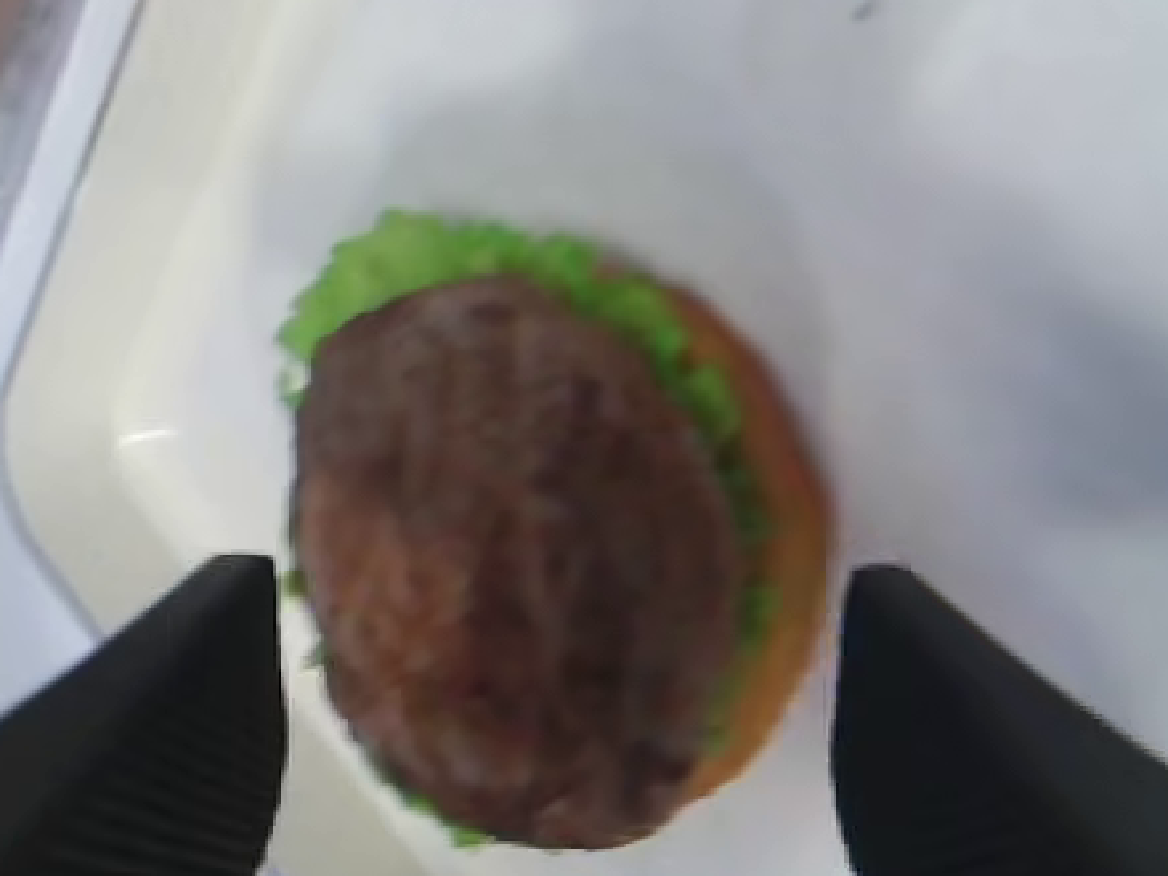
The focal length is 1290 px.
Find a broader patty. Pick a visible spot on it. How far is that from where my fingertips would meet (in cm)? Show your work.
Where the fingertips would meet: pixel (573, 626), depth ≈ 12.2 cm
Broader patty: pixel (521, 447), depth ≈ 20.1 cm
Ahead = object depth - fingertip depth = 20.1 - 12.2 = 7.9 cm
Right of the fingertips ≈ -0.8 cm
Down from the fingertips ≈ -1.2 cm
Total distance = sqrt(ahead^2 + right^2 + down^2) = sqrt(7.9^2 + (-0.8)^2 + (-1.2)^2) = 8.0 cm
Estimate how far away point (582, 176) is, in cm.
23.1
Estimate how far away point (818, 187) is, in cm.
20.5
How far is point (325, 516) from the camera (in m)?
0.22
